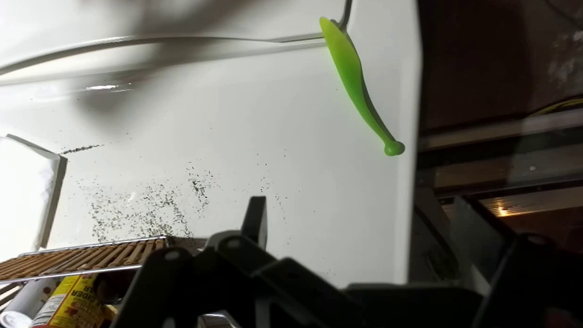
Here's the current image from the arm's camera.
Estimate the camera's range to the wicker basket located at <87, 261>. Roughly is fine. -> approximately 450 millimetres
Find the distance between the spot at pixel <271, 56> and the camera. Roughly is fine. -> approximately 375 millimetres
